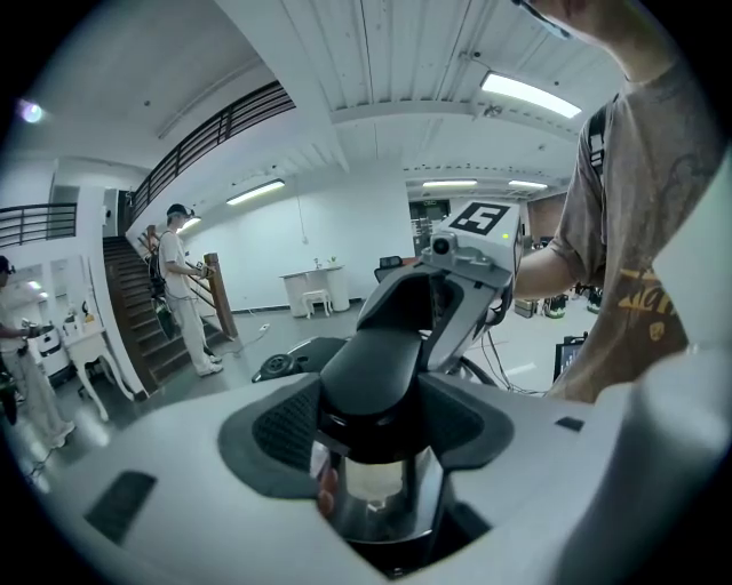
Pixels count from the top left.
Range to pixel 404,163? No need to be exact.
3.0 meters.
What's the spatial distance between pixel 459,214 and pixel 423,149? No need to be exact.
3.4 meters.
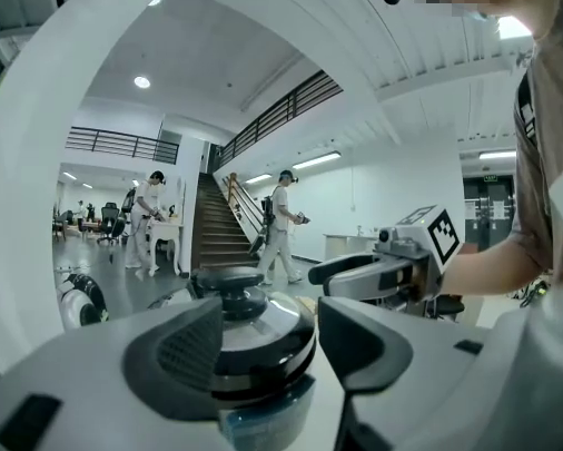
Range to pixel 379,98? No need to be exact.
1.6 meters.
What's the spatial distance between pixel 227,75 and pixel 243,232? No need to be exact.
4.8 meters.
